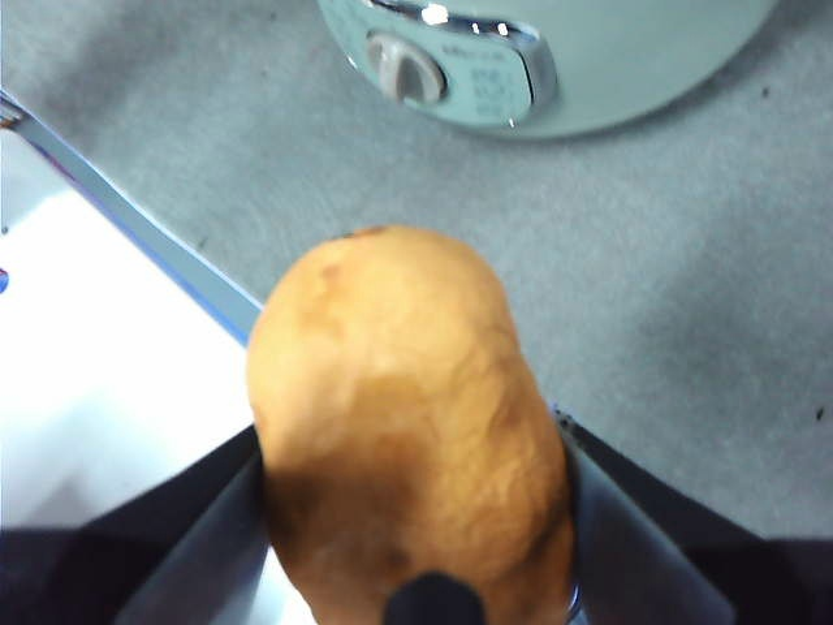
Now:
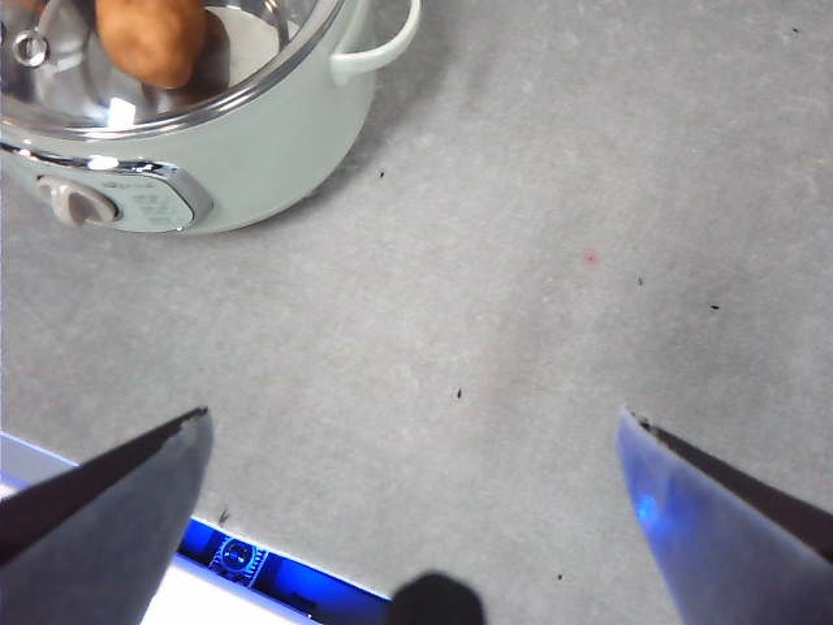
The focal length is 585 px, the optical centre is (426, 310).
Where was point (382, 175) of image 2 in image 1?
[765, 93]
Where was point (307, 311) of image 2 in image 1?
[623, 258]
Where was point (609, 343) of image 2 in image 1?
out of view
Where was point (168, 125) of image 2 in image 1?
out of view
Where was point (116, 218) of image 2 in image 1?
[440, 98]
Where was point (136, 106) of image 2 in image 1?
out of view
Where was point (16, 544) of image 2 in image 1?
on the gripper
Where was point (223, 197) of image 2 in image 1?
[569, 87]
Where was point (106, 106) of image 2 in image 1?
out of view
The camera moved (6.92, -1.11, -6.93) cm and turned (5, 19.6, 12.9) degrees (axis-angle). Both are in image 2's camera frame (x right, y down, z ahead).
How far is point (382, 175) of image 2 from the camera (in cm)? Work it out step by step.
In image 1: (765, 93)
Lens distortion: small
With the camera's turn undone = (765, 93) rotated by (-5, -19.6, -12.9) degrees = (488, 130)
Shift in x = 488 - 382 = 106 px
Pixels from centre = 488 - 426 = 62 px
Depth = (focal length · move right - pixels from centre · move ahead) / shift = (585 · 6.92 - 62 · (-6.93)) / 106 = (4048.2 - (-429.66)) / 106 = 4477.86 / 106 = 42.2 cm
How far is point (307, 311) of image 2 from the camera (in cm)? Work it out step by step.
In image 1: (623, 258)
Lens distortion: small
With the camera's turn undone = (623, 258) rotated by (-5, -19.6, -12.9) degrees = (407, 292)
Shift in x = 407 - 307 = 100 px
Pixels from centre = 407 - 426 = -19 px
Depth = (focal length · move right - pixels from centre · move ahead) / shift = (585 · 6.92 - (-19) · (-6.93)) / 100 = (4048.2 - 131.67) / 100 = 3916.53 / 100 = 39.2 cm
